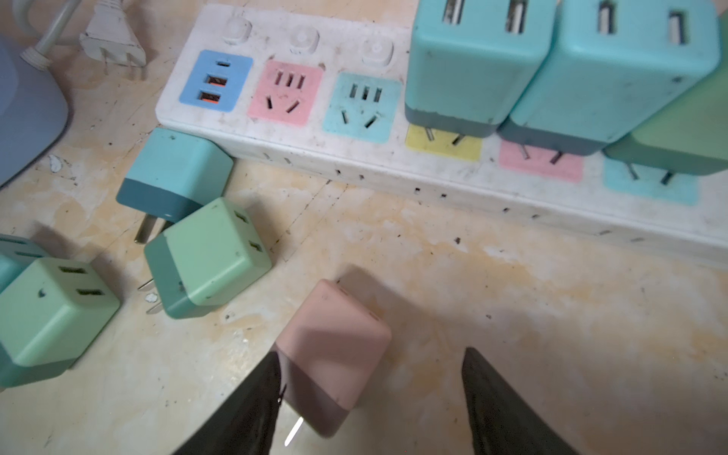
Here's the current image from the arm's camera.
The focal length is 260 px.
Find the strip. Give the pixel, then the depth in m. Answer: (355,158), 0.124 metres
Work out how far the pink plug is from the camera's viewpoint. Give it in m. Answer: I'd say 0.102 metres.
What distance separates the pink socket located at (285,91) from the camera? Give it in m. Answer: 0.135 metres.
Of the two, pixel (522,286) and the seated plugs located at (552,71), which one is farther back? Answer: Pixel (522,286).
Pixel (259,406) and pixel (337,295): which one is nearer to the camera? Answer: It looks like pixel (259,406) is nearer.
